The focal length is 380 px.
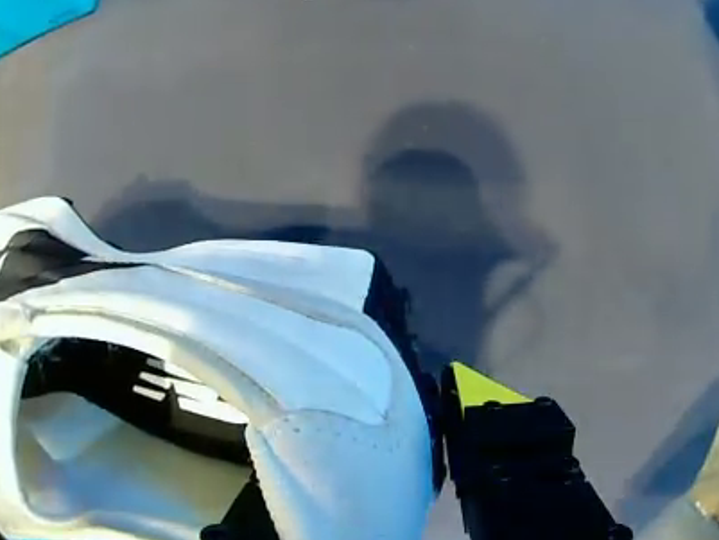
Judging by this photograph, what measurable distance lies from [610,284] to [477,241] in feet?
0.33

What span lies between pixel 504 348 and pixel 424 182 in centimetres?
12.3

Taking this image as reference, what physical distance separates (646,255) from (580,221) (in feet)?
0.20

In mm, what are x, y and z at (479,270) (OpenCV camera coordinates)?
(75, 1, 231)

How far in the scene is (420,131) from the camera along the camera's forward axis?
221 mm

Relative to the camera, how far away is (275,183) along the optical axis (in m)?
0.24

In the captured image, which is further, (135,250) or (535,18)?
(135,250)

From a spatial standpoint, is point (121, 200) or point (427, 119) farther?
point (121, 200)

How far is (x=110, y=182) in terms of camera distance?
0.26 metres

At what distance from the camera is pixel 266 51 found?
8.89 inches

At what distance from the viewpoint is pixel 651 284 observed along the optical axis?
0.702ft

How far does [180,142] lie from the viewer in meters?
0.25

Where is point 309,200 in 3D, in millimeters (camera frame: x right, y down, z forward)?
(-33, -44, 239)

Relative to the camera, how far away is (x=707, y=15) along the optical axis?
160 millimetres

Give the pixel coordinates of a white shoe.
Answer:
[205, 320]

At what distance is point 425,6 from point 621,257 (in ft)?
0.72

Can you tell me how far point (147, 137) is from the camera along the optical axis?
250 mm

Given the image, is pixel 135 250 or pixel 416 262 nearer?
pixel 416 262
